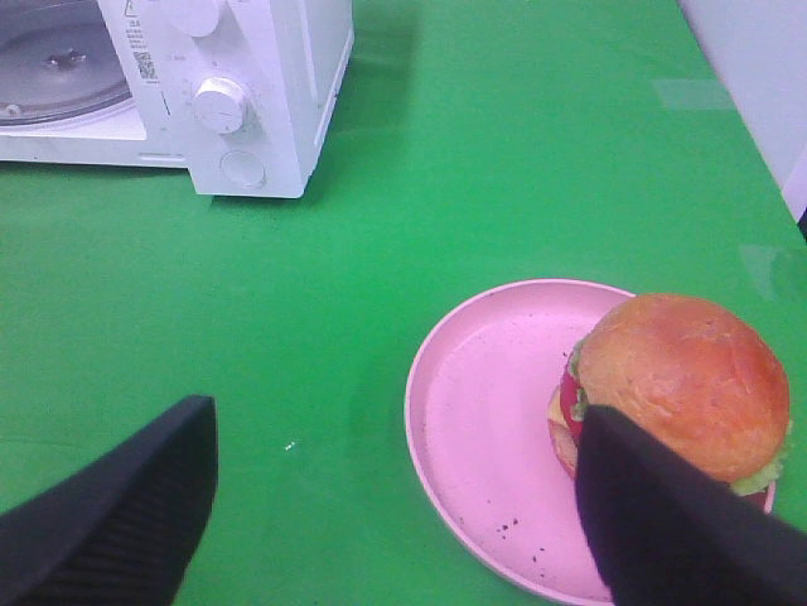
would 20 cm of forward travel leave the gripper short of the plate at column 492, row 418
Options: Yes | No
Yes

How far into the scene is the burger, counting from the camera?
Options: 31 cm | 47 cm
31 cm

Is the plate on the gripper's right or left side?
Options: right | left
right

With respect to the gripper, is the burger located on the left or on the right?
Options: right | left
right

